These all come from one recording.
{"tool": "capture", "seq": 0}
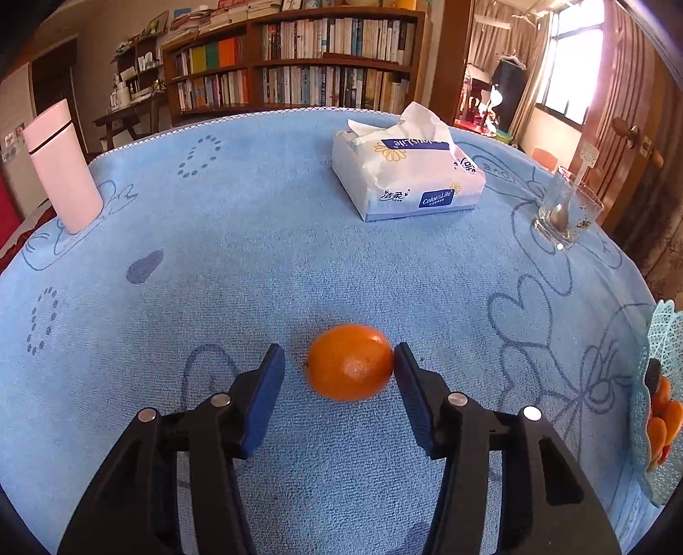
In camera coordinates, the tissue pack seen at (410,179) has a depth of 18cm.
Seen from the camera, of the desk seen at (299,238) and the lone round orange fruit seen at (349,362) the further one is the desk.
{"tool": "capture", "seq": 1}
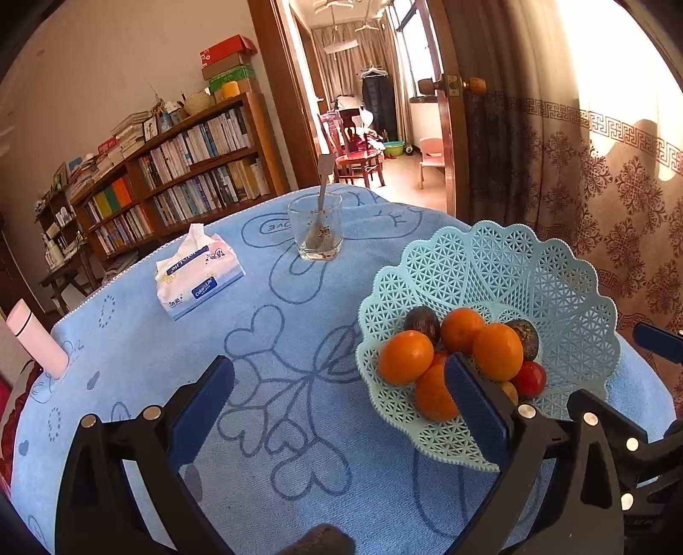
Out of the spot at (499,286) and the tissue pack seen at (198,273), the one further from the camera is the tissue pack seen at (198,273).
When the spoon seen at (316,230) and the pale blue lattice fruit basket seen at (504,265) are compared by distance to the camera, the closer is the pale blue lattice fruit basket.
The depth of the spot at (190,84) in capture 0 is 113cm.
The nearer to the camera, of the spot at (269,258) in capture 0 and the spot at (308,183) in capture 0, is the spot at (269,258) in capture 0.
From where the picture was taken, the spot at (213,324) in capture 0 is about 14cm away.
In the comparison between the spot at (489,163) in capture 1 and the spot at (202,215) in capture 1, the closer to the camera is the spot at (489,163) in capture 1.
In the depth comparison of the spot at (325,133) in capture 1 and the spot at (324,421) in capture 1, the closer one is the spot at (324,421) in capture 1.
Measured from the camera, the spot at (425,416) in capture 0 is 7cm away.
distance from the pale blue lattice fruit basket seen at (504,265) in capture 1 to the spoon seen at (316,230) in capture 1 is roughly 22cm
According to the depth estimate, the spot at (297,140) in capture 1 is 120cm from the camera.
